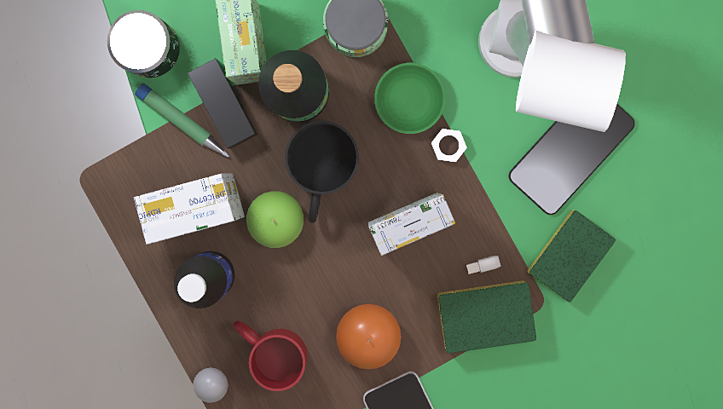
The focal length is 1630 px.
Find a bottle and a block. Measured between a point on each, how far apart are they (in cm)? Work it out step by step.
Bottle: pixel (204, 279), depth ~ 181.8 cm
Block: pixel (222, 103), depth ~ 196.9 cm
Difference across the image ~ 20.7 cm
Depth difference = 196.9 - 181.8 = 15.1 cm
Straight-line distance = sqrt(difference across the image**2 + depth difference**2) = sqrt(20.7**2 + 15.1**2) = 25.6 cm
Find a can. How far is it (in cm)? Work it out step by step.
Pixel: (143, 43)
Edges: (129, 71), (157, 16)
Size in pixels = sqrt((157 - 129)**2 + (71 - 16)**2) = 62 px
Real size ~ 7.3 cm
Distance = focal length * real size / size in pixels = 1630 * 7.3 / 62 = 191.9 cm
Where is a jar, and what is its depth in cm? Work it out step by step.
Pixel: (355, 25)
Edges: (324, 28), (386, 28)
Size in pixels = 386 - 324 = 62 px
Real size ~ 7.3 cm
Distance = focal length * real size / size in pixels = 1630 * 7.3 / 62 = 191.9 cm
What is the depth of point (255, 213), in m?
1.968
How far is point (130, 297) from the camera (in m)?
2.745
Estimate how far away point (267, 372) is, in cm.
202.5
